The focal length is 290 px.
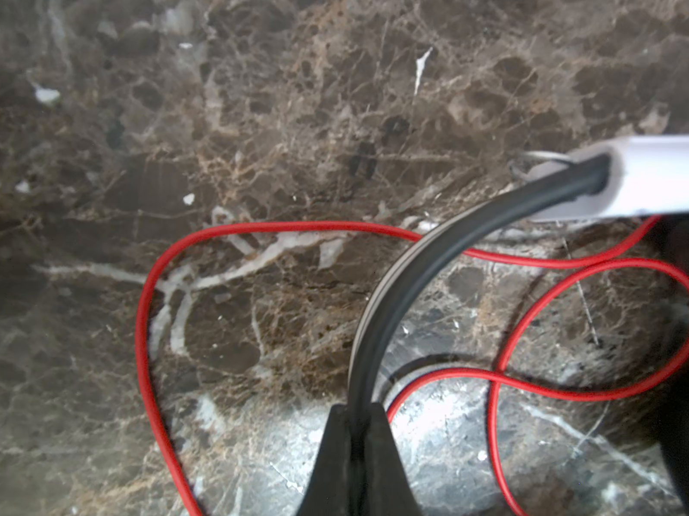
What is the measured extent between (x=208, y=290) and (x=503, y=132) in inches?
5.22

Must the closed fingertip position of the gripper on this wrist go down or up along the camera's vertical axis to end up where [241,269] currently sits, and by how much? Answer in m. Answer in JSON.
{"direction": "up", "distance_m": 0.047}

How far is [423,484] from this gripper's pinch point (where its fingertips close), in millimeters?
57

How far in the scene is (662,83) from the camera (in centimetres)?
12.3

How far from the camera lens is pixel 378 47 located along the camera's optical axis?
11.3 cm

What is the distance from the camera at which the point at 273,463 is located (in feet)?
0.381

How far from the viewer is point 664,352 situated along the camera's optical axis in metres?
0.129

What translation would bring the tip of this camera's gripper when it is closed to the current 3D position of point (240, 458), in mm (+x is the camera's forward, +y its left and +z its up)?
(21, 43, -23)

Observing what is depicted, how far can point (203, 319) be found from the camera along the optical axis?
0.367 ft

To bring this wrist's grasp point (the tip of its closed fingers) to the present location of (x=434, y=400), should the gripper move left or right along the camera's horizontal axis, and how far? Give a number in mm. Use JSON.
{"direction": "right", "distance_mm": 35}

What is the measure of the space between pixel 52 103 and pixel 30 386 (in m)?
0.094

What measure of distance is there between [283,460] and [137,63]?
0.492 feet

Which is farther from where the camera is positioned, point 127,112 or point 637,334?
point 637,334

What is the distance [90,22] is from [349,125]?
0.096 m

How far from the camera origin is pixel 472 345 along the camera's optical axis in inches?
4.76

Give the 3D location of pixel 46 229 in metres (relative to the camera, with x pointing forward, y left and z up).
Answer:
(0.106, 0.105, 0.009)

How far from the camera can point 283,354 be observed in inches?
4.52

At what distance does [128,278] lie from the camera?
0.358 feet

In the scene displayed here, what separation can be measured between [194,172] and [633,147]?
0.130 m

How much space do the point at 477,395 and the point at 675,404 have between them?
0.095m

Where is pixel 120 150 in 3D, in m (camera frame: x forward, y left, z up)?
(0.107, 0.080, 0.036)

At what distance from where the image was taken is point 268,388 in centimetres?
11.5

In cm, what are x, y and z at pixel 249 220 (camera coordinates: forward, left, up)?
(11.2, 3.6, 1.3)
